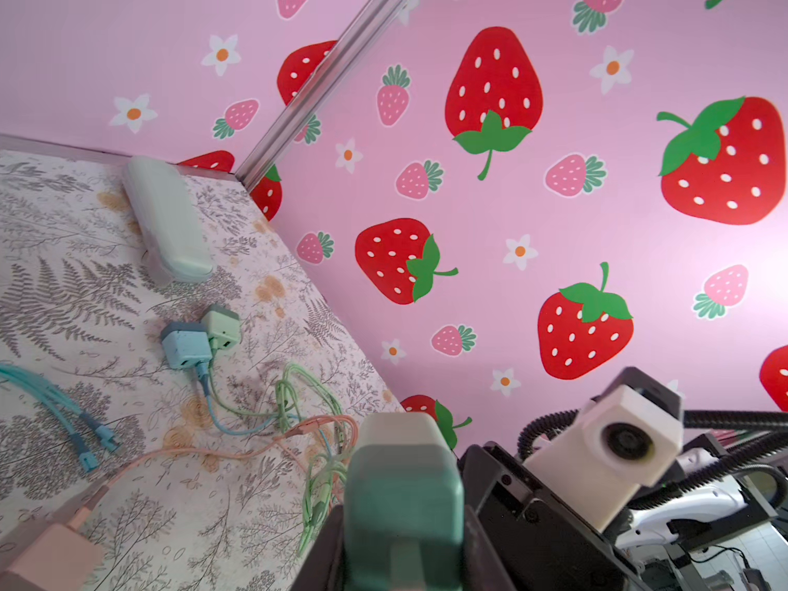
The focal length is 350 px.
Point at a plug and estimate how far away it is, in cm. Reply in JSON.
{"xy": [222, 323], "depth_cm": 45.3}
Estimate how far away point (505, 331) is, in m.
0.726
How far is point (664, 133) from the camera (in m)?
0.569
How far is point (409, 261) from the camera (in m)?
0.740
